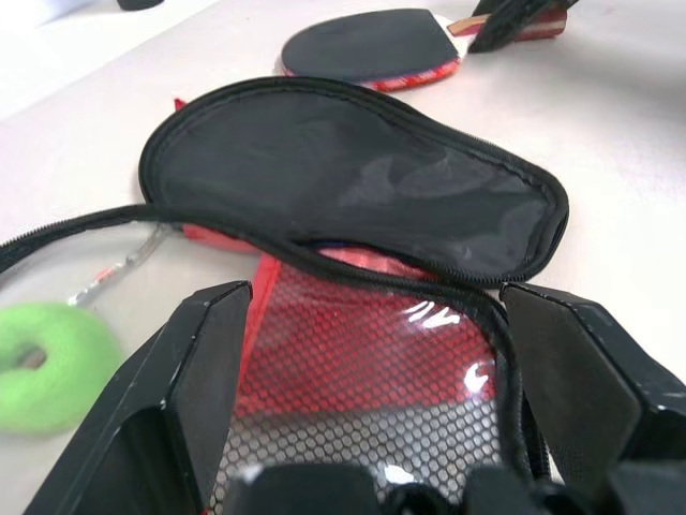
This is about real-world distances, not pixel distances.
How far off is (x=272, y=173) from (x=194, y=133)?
0.074m

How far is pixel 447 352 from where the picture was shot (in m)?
0.167

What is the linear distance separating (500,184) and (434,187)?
37 mm

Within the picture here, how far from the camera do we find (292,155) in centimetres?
26.1

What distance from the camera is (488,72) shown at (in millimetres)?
337

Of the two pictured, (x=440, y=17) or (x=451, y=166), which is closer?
(x=451, y=166)

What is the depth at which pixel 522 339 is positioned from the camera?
0.310 feet

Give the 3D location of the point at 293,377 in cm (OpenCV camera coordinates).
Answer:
(-1.9, 4.5, 15.9)

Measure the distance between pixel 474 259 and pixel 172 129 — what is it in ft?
0.695

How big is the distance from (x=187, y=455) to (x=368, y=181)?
19.6 cm

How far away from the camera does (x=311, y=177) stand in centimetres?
24.5

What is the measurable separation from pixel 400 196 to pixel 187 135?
15.1 centimetres

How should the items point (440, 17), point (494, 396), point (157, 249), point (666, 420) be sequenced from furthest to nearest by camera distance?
point (440, 17) → point (157, 249) → point (494, 396) → point (666, 420)

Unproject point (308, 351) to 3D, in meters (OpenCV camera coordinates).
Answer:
(-0.014, 0.036, 0.167)

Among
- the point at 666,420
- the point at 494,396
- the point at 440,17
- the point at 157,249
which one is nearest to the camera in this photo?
the point at 666,420

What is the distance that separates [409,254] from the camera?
0.192m

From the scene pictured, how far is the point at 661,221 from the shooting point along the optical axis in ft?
0.719

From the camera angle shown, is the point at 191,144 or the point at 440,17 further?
the point at 440,17

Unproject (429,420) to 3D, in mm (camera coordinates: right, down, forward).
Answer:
(31, 57, 150)

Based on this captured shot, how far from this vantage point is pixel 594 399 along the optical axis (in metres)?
0.067

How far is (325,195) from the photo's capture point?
9.17 inches

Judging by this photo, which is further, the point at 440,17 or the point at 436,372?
the point at 440,17

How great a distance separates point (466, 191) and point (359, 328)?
0.107 meters
